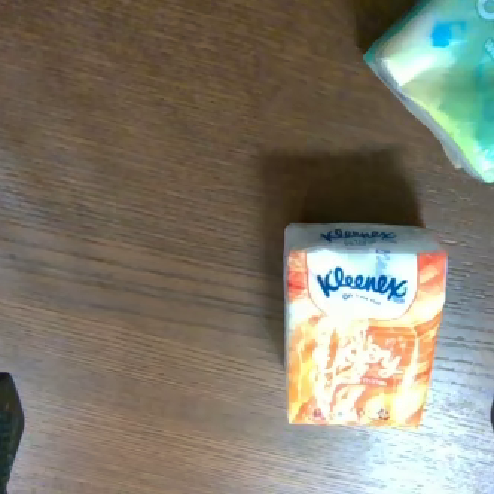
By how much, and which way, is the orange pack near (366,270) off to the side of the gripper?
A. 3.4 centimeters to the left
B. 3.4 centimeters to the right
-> B. 3.4 centimeters to the right
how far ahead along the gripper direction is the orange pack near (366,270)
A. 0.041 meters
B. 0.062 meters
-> B. 0.062 meters
